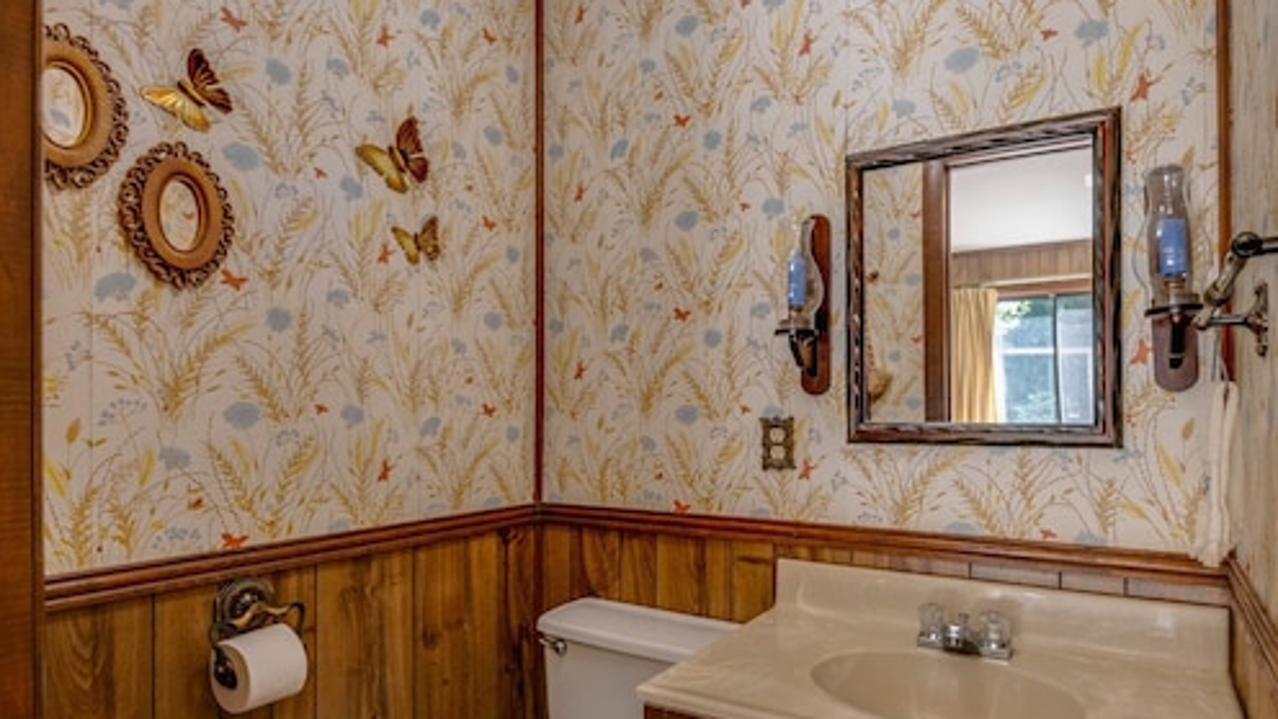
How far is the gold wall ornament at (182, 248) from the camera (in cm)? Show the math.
Edge pixels: (177, 142), (177, 288)
Physical size ~ 24.9 cm
Size in the image = 288 - 142 = 146 px
Focal length ~ 770 px
Depth = focal length * physical size / size in the image = 770 * 24.9 / 146 = 131.3 cm
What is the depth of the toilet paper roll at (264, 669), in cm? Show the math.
Edge pixels: (211, 684), (306, 652)
Physical size ~ 17.9 cm
Size in the image = sqrt((306 - 211)**2 + (684 - 652)**2) = 100 px
Depth = focal length * physical size / size in the image = 770 * 17.9 / 100 = 137.8 cm
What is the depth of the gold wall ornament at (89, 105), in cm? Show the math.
Edge pixels: (61, 22), (61, 188)
Physical size ~ 25.5 cm
Size in the image = 188 - 22 = 166 px
Depth = focal length * physical size / size in the image = 770 * 25.5 / 166 = 118.3 cm
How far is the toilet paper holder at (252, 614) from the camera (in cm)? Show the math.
Edge pixels: (233, 578), (233, 687)
Physical size ~ 20.1 cm
Size in the image = 687 - 578 = 109 px
Depth = focal length * physical size / size in the image = 770 * 20.1 / 109 = 142.0 cm
